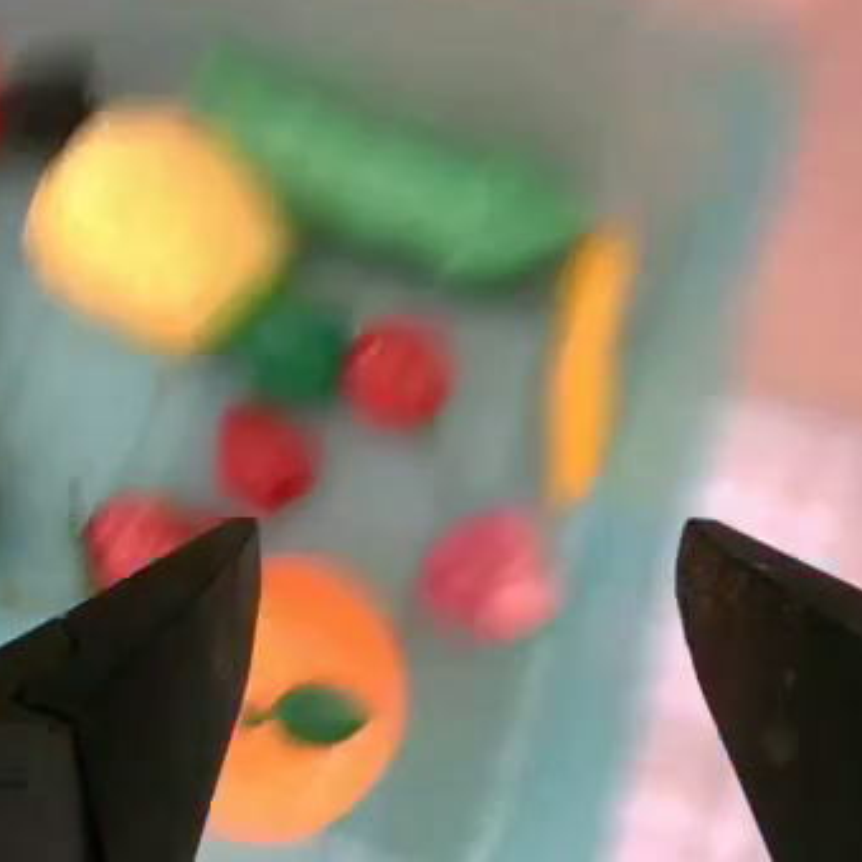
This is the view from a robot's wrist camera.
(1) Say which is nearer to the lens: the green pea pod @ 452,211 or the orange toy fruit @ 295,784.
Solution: the orange toy fruit
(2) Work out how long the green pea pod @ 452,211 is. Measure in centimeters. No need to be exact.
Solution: 9 cm
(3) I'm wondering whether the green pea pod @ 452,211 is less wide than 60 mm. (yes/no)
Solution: yes
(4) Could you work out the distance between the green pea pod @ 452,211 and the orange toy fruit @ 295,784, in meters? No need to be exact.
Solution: 0.12 m
